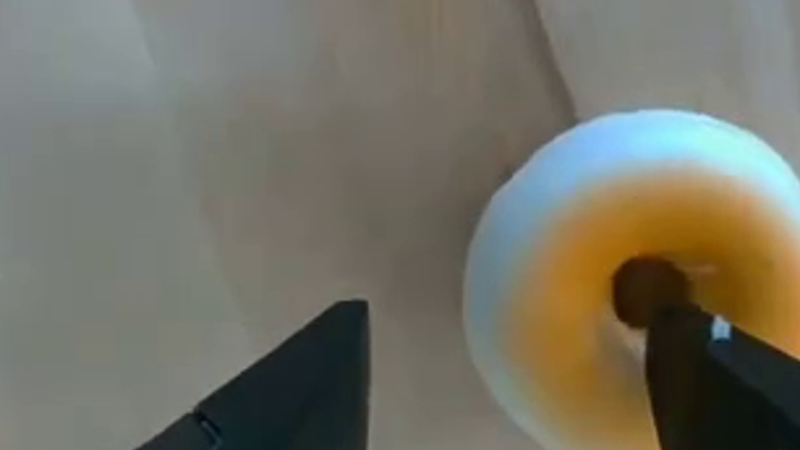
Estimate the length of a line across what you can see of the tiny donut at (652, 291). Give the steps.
Real size ≈ 5.0 cm
Edge pixels: (486, 387), (796, 172)
Apparent size = sqrt((796 - 486)^2 + (387 - 172)^2) = 377 px
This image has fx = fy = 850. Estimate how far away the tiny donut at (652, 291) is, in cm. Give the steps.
Depth = focal length * real size / apparent size = 850 * 5.0 / 377 = 11.3 cm
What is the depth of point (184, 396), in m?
0.129
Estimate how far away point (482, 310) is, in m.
0.113
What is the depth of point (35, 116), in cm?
11.9
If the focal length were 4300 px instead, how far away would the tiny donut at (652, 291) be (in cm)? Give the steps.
Depth = focal length * real size / apparent size = 4300 * 5.0 / 377 = 57.0 cm
